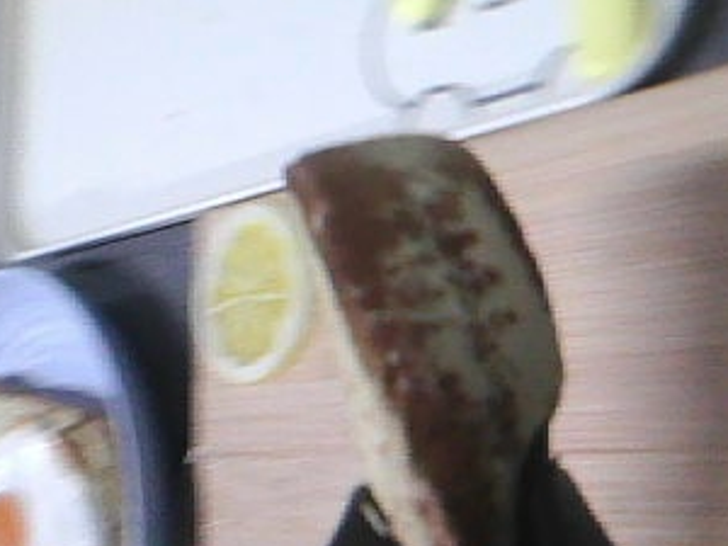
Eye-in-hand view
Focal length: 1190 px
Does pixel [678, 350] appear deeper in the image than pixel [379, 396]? Yes.
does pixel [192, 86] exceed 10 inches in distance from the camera Yes.
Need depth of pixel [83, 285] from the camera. Around 19.7 inches.
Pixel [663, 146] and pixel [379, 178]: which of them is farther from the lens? Pixel [663, 146].
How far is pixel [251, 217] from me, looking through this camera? Around 15.2 inches.
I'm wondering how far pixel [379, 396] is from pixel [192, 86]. Around 14.8 inches.
